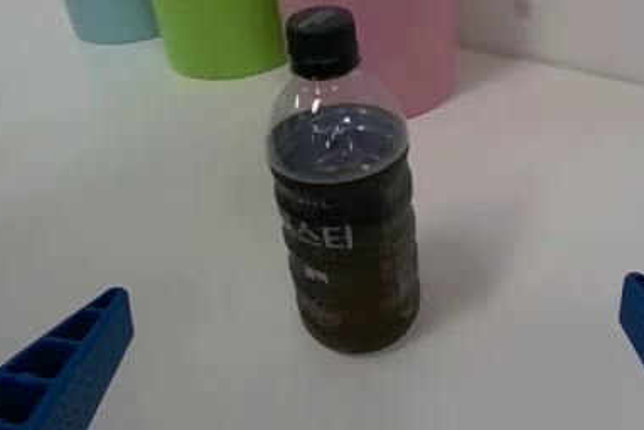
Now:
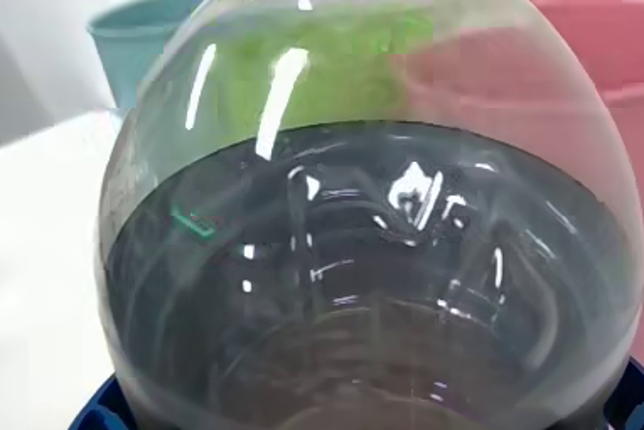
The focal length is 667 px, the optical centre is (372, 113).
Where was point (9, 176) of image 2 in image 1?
out of view
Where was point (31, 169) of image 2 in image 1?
out of view
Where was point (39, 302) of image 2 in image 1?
out of view
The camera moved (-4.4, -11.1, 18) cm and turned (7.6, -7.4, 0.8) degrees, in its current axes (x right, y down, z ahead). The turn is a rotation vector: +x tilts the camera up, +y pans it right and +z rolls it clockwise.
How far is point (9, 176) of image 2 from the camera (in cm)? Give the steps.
Same point in image 1: out of view, so can't triangulate
Estimated depth: about 88.4 cm
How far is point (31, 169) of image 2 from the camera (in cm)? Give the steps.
Same point in image 1: out of view, so can't triangulate
Estimated depth: about 89.7 cm
